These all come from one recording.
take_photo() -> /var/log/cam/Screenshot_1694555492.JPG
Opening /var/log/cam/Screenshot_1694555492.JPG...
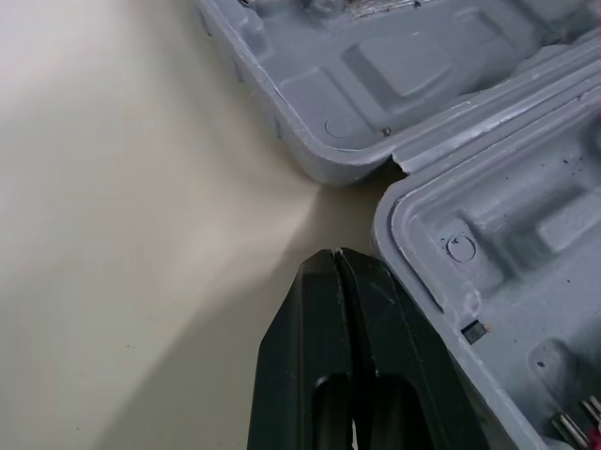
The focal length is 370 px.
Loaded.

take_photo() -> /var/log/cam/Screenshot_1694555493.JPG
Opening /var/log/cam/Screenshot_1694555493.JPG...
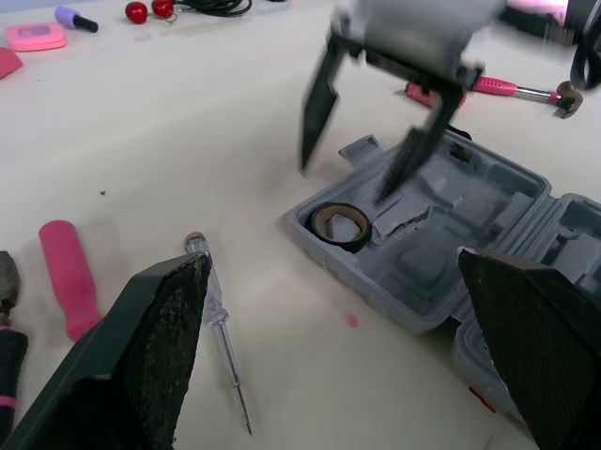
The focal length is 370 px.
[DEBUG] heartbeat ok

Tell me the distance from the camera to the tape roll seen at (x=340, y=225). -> It's roughly 0.250 meters from the lens.
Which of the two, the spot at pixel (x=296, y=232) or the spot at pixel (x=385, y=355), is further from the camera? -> It's the spot at pixel (x=296, y=232).
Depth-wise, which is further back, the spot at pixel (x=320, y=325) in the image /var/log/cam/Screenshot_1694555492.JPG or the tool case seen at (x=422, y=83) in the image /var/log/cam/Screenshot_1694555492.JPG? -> Looks like the tool case seen at (x=422, y=83) in the image /var/log/cam/Screenshot_1694555492.JPG.
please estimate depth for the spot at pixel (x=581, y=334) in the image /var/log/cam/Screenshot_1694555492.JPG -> It's 0.100 meters away.
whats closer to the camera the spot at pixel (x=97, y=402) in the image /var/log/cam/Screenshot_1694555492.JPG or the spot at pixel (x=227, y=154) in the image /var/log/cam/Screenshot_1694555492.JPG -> The spot at pixel (x=97, y=402) in the image /var/log/cam/Screenshot_1694555492.JPG, I think.
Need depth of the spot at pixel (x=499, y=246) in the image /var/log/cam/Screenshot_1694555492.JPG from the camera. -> I'd estimate 0.108 meters.
